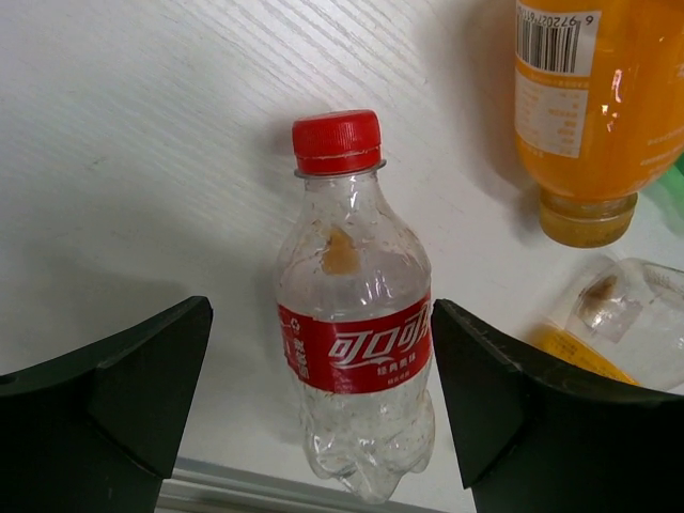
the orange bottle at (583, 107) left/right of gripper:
Right
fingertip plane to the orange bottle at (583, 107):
5.0 cm
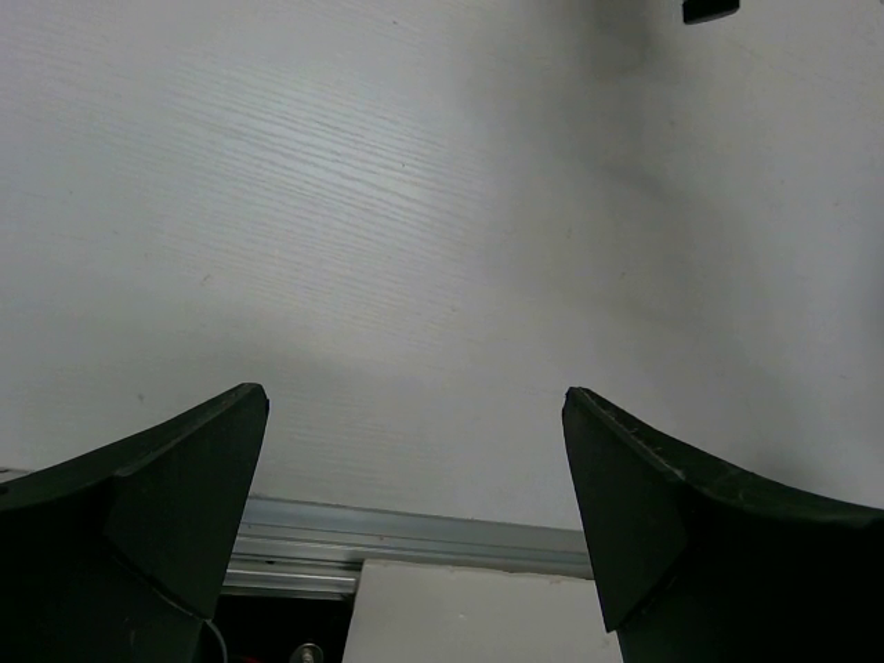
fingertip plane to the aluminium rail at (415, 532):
4.1 cm
